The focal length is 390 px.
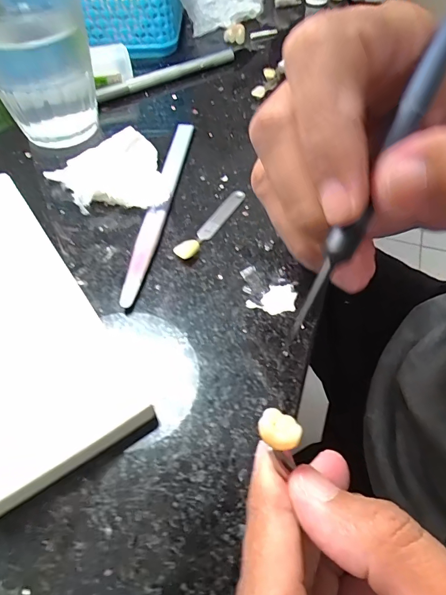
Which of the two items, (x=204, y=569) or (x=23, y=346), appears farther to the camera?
(x=23, y=346)

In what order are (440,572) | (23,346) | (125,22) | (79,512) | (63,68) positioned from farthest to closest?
(125,22) → (63,68) → (23,346) → (79,512) → (440,572)

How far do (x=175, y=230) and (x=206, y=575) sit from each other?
13.9 cm

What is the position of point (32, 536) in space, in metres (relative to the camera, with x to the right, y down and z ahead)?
(-0.056, 0.071, 0.114)

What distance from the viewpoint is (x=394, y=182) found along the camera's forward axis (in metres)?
0.101

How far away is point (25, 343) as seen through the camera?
14.8 centimetres

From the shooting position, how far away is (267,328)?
15.7 cm

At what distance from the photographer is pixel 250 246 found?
185 mm

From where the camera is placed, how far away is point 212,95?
27.2 centimetres

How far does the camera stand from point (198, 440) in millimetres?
131

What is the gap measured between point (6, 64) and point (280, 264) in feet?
0.626

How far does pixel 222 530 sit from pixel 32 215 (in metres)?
0.162

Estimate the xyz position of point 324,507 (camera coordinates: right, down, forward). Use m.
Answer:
(0.027, 0.055, 0.103)

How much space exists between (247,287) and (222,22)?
10.69 inches

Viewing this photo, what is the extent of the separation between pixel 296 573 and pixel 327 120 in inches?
4.27

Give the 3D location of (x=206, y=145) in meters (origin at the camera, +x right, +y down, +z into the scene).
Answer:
(-0.010, -0.091, 0.236)

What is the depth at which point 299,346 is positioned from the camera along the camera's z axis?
0.500 feet

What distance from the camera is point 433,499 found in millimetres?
305

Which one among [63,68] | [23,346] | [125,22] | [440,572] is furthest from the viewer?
[125,22]

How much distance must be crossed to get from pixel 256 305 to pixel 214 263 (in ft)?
0.098

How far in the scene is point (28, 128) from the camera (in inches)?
9.29

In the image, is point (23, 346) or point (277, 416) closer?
point (277, 416)

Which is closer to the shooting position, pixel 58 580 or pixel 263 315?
pixel 58 580
